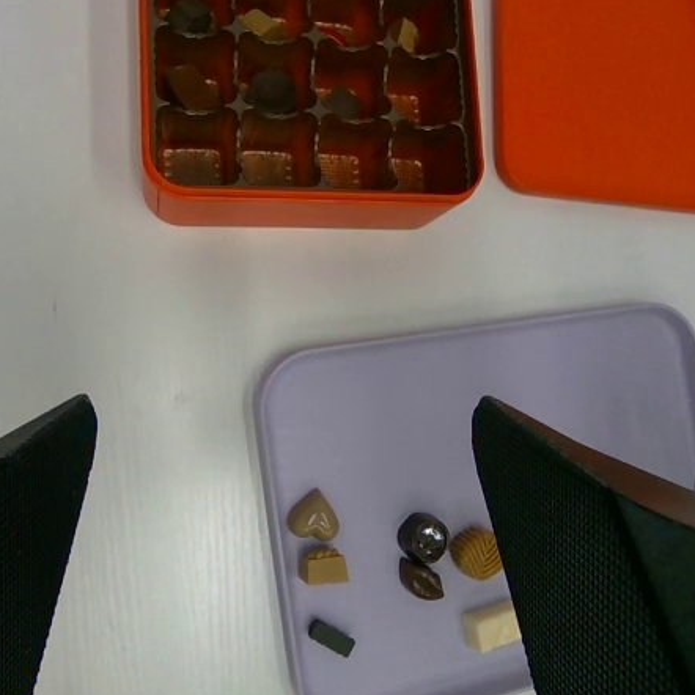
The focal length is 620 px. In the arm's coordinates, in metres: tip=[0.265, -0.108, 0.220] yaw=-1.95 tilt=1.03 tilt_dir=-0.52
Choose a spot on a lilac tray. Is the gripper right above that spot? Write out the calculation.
Lilac tray: at (364, 422)
Spot straight below the gripper: (204, 421)
Error right in the picture ≈ 0.094 m
Error up in the picture ≈ -0.001 m
Picture right, in the arm's axes = (cos(yaw), sin(yaw)) = (cos(-1.95), sin(-1.95)) = (-0.370, -0.929)
Picture up, in the arm's axes = (-sin(yaw), cos(yaw)) = (0.929, -0.370)
Move = error right · picture right + error up · picture up = 0.094 · (-0.370, -0.929) + (-0.001) · (0.929, -0.370) = (-0.036, -0.087) m
Target = tip + move = (0.265, -0.108) + (-0.036, -0.087) = (0.229, -0.195) m
Length of the move = √((-0.036)² + (-0.087)²) = 0.094 m
Lined up (within 0.02 m)? 0.094 ≥ 0.02, so no
